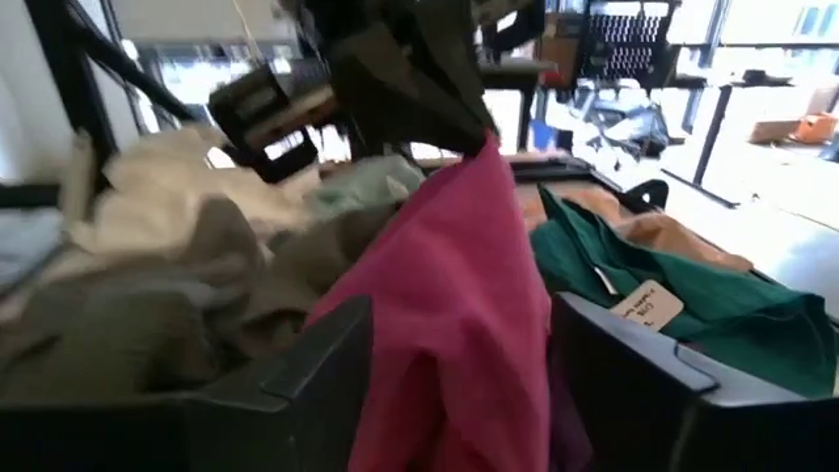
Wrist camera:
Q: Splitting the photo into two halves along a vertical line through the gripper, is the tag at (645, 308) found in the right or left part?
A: Right.
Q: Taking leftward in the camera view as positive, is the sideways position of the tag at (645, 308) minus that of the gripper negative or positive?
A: Negative.
